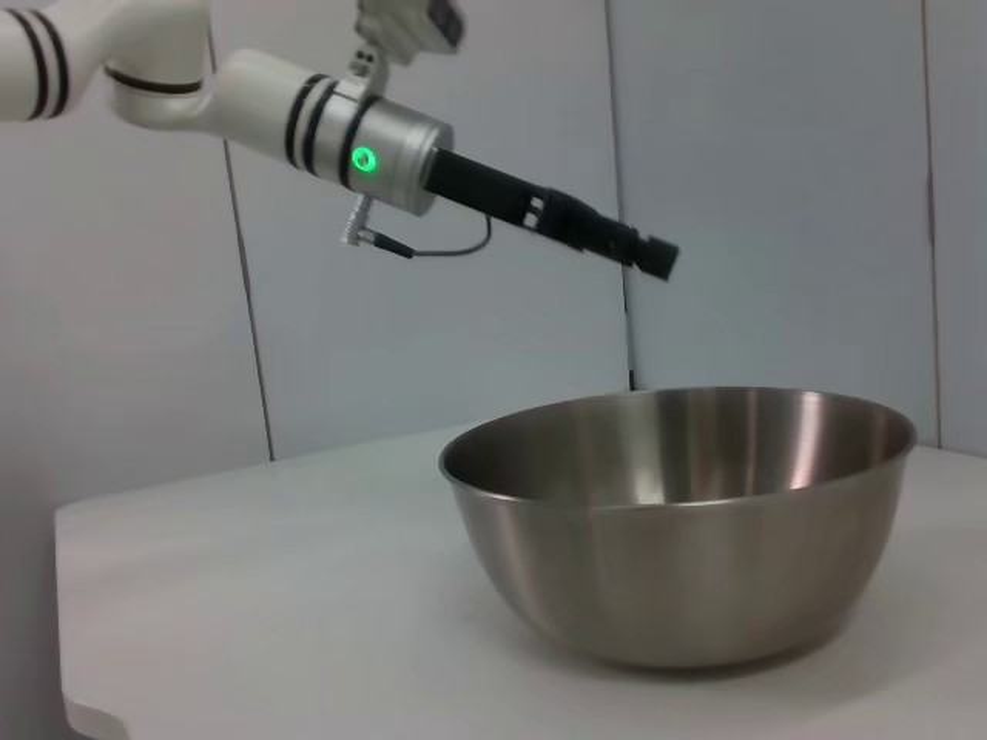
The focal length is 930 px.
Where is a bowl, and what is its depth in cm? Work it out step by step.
Pixel: (697, 528)
Edge pixels: (472, 542), (893, 515)
Span in pixels = sqrt((893 - 472)**2 + (542 - 515)**2) = 422 px
Actual span ~ 17.9 cm
Distance = focal length * actual span / span in pixels = 930 * 17.9 / 422 = 39.4 cm
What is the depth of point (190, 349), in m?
0.820
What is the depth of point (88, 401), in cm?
79.0
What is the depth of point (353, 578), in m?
0.551
